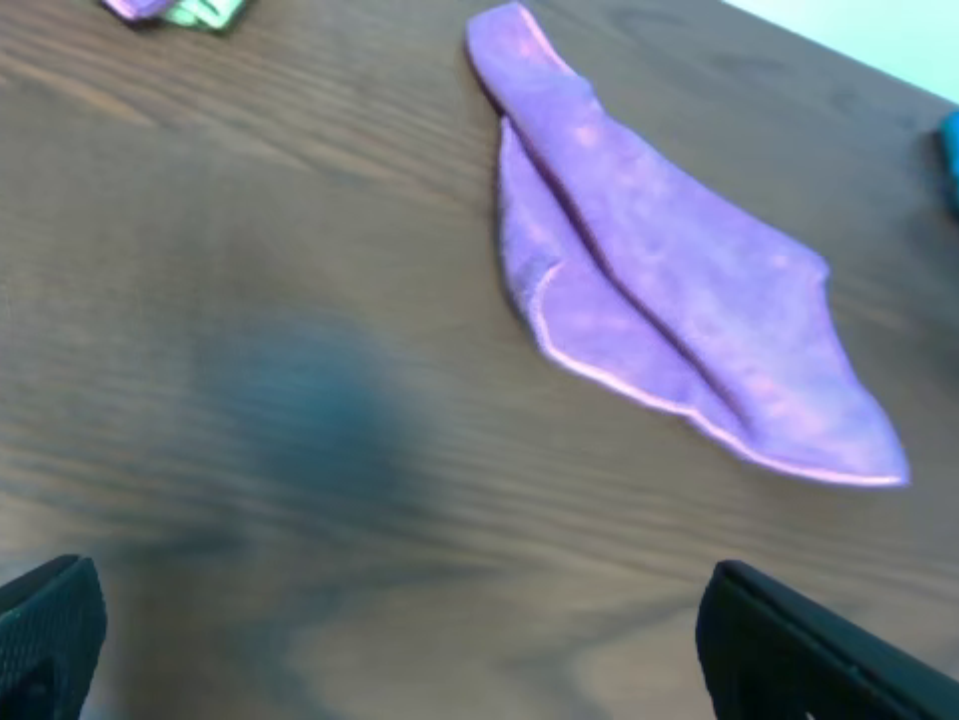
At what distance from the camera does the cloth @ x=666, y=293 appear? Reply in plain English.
Depth: 12.9 inches.
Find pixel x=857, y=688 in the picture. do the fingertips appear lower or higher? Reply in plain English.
The fingertips are higher in the picture.
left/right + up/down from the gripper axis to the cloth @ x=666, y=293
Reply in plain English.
The gripper should go 5.4 inches right and 1.6 inches down.
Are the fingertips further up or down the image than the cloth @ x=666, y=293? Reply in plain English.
The fingertips are further down in the image.
